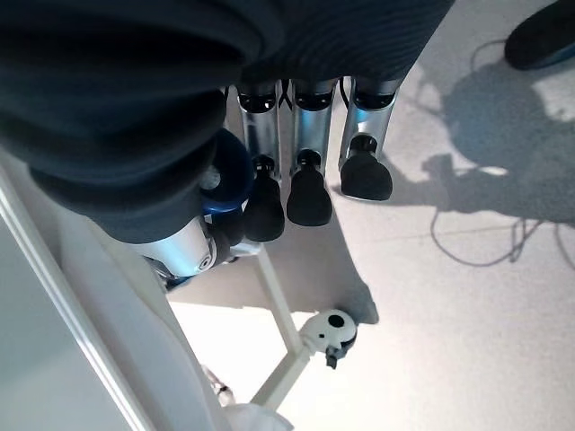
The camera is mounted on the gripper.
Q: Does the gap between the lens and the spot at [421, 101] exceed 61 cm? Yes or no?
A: no
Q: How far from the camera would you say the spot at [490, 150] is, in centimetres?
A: roughly 44.7 cm
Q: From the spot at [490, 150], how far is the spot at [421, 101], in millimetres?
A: roughly 132 mm
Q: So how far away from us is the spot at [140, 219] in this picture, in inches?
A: roughly 3.0 in
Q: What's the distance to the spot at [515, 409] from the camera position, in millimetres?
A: roughly 553 mm
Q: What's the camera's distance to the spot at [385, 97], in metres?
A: roughly 0.117 m
